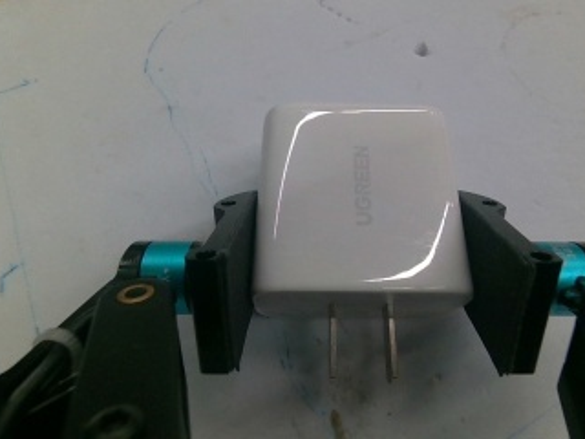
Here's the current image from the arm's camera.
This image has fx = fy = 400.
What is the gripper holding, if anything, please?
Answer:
The gripper is holding a white wall charger between its two black fingers.
Estimate the camera's range to pixel (x=150, y=28). [metres] Just the number.
Answer:
0.154
Estimate the camera's range to pixel (x=145, y=112). [metres] Just the number.
Answer:
0.136
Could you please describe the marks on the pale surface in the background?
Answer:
The pale surface has thin, scattered blue lines and a few darker smudges on it.
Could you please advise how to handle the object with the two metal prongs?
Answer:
Please hold it by its plastic body and avoid pressing on or bending the metal prongs.
Tell me how far into the scene the white UGREEN wall charger @ (x=357, y=214) sits, measured from the camera. [metres] Just the number.
Answer:
0.085
